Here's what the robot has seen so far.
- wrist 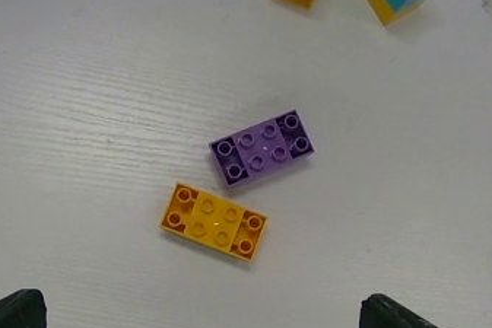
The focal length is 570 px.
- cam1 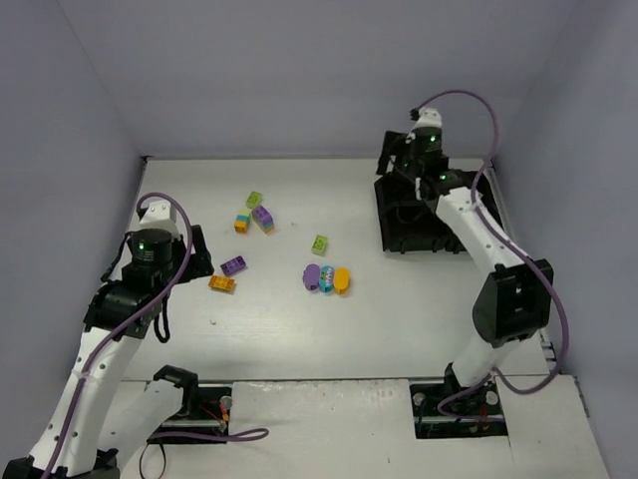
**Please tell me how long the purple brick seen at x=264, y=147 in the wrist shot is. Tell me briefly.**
My estimate is 63 mm.

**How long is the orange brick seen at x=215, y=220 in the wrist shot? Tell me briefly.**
It comes to about 63 mm.

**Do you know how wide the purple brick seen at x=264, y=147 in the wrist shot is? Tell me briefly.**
The purple brick seen at x=264, y=147 in the wrist shot: about 33 mm.

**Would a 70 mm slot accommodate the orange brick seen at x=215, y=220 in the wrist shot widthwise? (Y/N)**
Y

